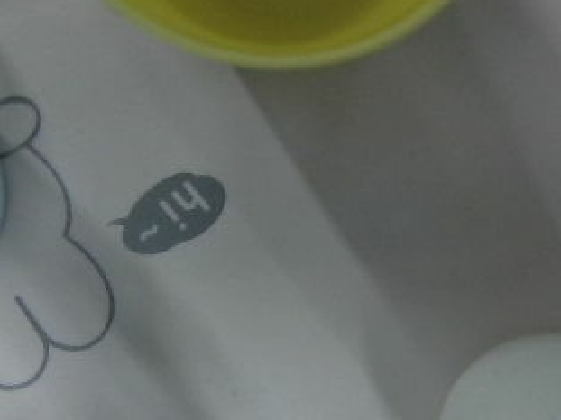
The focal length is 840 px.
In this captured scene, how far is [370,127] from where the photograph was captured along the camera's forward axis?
0.21 m

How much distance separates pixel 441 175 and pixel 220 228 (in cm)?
5.7

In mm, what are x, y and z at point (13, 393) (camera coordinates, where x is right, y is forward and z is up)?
(-68, 220, -47)

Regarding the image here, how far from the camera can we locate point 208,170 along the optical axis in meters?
0.21

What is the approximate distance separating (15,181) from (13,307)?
0.104 feet

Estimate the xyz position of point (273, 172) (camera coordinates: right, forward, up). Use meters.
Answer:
(-0.002, 0.212, 0.009)

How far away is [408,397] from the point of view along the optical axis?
217 millimetres

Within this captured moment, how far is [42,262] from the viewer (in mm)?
216

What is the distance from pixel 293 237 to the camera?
214 mm

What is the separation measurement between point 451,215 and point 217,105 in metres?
0.07

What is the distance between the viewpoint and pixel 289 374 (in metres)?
0.22

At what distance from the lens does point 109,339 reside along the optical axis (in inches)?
8.57

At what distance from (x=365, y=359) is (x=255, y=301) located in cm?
3.2

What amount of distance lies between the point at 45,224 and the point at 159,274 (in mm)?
30

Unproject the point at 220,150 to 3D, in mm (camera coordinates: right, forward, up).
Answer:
(-14, 212, 15)

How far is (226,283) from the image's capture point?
21.5 cm

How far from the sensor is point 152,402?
21.9 cm

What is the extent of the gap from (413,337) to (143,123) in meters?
0.09
